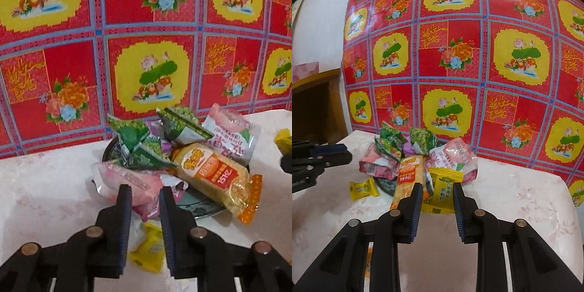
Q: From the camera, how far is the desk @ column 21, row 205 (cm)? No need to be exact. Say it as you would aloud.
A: twenty-one centimetres
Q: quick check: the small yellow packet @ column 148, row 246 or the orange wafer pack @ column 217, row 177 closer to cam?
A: the small yellow packet
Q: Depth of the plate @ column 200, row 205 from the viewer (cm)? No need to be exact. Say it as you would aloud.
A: nineteen centimetres
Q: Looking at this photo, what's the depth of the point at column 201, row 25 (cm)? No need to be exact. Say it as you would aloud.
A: twenty-seven centimetres
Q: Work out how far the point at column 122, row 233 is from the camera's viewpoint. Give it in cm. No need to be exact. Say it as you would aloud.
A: eight centimetres
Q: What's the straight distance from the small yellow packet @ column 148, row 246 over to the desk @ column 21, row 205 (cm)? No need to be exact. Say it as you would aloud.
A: fifteen centimetres
